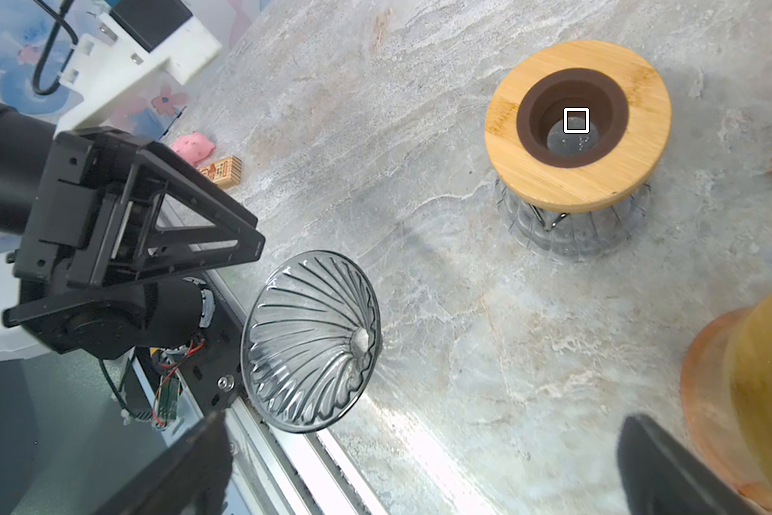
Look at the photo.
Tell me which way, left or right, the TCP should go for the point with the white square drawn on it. Right.
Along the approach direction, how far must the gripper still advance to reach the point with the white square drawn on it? 18.1 cm.
